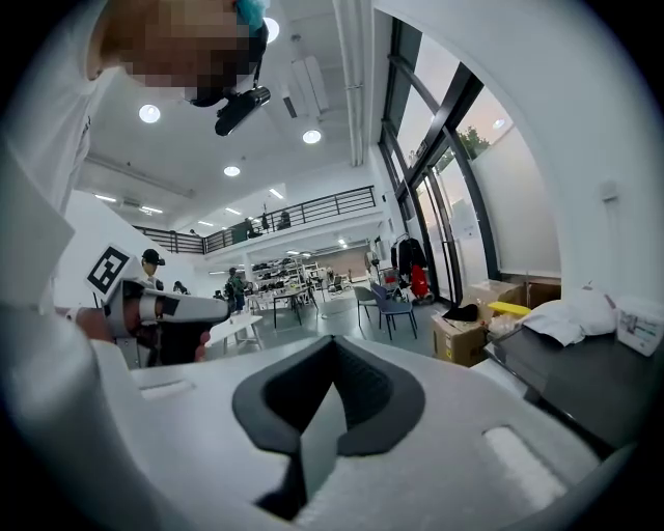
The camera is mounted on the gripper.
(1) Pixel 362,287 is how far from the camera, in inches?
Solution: It's roughly 93.0 inches from the lens.
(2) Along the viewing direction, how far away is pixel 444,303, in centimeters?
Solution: I'd say 242.5 centimeters.
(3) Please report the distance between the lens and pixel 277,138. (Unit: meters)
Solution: 3.607 meters from the camera.
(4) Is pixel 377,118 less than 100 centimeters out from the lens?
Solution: no
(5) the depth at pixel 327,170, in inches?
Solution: I'd estimate 200.9 inches.
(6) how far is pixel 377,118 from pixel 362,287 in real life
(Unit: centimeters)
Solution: Close to 394.5 centimeters.
